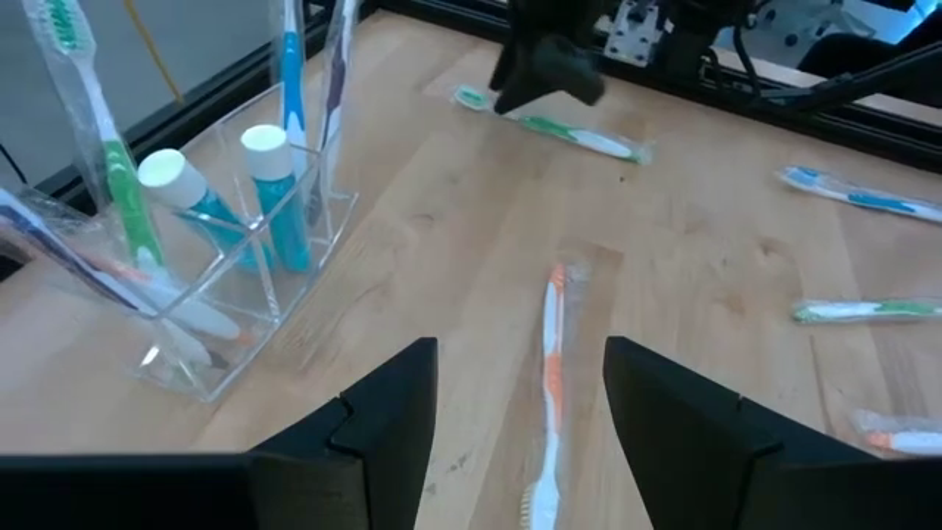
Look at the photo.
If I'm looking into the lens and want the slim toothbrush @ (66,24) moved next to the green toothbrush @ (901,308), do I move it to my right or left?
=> left
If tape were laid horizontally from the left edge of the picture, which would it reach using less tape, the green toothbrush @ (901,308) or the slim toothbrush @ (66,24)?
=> the slim toothbrush
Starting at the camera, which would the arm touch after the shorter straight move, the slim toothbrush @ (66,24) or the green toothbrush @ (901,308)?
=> the slim toothbrush
